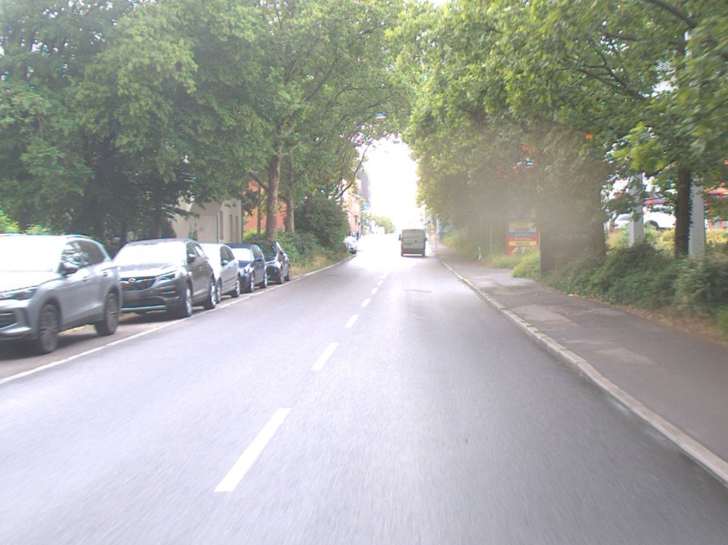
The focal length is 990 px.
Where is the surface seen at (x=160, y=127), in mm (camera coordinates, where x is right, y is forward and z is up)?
(-7559, 37391, 5141)

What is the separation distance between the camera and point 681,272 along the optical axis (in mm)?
18729

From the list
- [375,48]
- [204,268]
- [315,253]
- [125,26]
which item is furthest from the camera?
[315,253]

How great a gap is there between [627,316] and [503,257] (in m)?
36.1

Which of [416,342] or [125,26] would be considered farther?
[125,26]

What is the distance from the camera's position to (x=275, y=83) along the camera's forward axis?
40097 millimetres

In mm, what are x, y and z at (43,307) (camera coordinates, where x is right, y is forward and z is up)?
(-4500, 14378, -461)

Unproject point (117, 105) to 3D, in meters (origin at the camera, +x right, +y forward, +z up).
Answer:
(-8.89, 36.50, 5.80)

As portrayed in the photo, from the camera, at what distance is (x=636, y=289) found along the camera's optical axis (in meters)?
20.8

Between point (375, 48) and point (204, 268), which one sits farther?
point (375, 48)

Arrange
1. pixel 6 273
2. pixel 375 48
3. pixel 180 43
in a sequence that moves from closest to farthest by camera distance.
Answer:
pixel 6 273 → pixel 180 43 → pixel 375 48

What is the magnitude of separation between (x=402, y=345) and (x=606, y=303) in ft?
27.6

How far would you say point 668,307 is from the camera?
60.1 ft

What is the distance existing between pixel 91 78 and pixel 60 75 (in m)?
4.43

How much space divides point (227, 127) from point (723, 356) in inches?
1124

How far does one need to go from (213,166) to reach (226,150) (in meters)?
0.80

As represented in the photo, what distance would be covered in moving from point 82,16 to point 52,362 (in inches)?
1090

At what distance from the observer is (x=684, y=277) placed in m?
16.2

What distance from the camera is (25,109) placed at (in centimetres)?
3384

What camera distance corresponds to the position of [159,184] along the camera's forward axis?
4170 cm

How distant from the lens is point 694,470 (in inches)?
261

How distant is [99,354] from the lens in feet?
45.6
